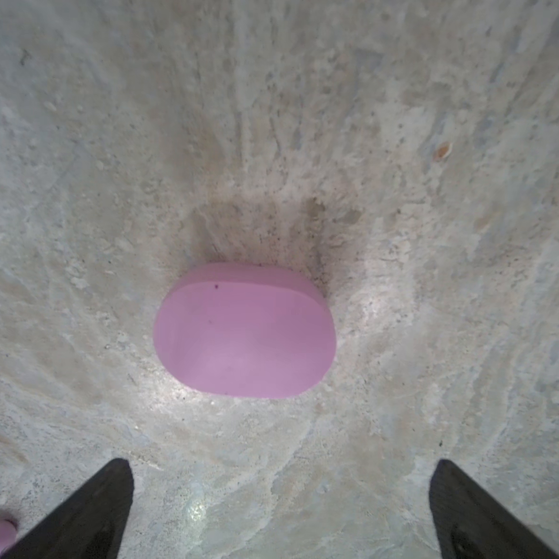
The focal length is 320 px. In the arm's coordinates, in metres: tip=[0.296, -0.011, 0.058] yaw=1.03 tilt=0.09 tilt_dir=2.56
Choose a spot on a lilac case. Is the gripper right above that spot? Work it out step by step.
Lilac case: pixel (244, 333)
Going straight down, the gripper lands at: (278, 370)
Gap right in the image ≈ -0.011 m
Gap up in the image ≈ 0.032 m
Image right, in the arm's axes = (cos(yaw), sin(yaw)) = (cos(1.03), sin(1.03)) = (0.515, 0.857)
Image up, in the arm's axes = (-sin(yaw), cos(yaw)) = (-0.857, 0.515)
Move = gap right × image right + gap up × image up = -0.011 × (0.515, 0.857) + 0.032 × (-0.857, 0.515) = (-0.033, 0.007) m
Target = tip + move = (0.296, -0.011) + (-0.033, 0.007) = (0.263, -0.004) m
Length of the move = √((-0.033)² + 0.007²) = 0.034 m
Lined up (within 0.02 m)? 0.034 ≥ 0.02, so no
